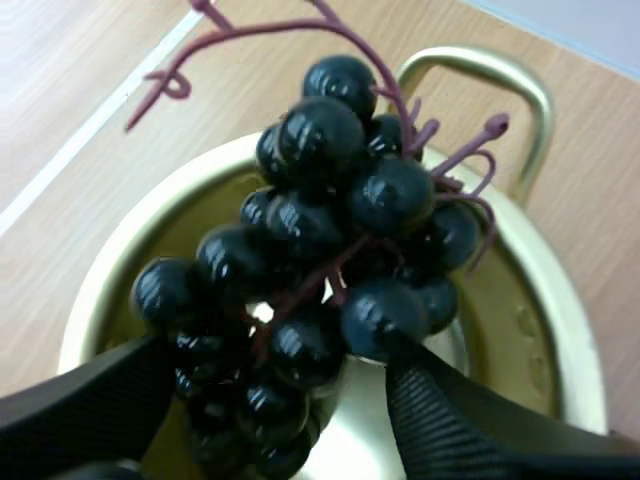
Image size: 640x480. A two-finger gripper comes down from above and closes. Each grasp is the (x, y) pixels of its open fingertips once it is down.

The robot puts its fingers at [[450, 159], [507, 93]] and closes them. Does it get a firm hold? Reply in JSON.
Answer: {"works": true}

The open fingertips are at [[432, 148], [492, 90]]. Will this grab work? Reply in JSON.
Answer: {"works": true}

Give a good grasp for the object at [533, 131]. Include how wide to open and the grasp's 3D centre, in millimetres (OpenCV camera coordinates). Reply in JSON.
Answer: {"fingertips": [[453, 156], [503, 94]], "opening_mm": 30, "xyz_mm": [55, -41, 135]}

